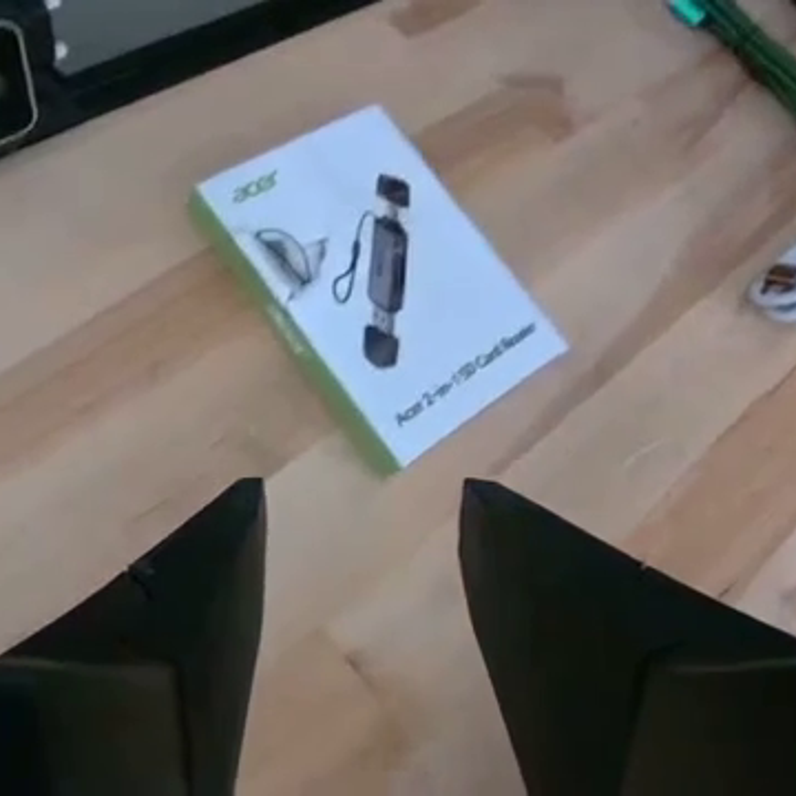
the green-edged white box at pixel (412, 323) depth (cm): 24.0
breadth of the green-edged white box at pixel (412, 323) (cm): 11.3
